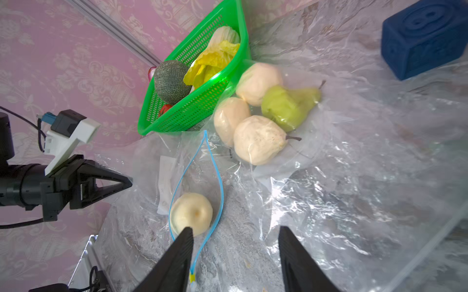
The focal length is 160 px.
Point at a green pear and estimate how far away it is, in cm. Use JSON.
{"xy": [286, 105], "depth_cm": 23.6}
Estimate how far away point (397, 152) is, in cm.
18.8
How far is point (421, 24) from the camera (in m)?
0.175
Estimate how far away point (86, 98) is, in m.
0.614
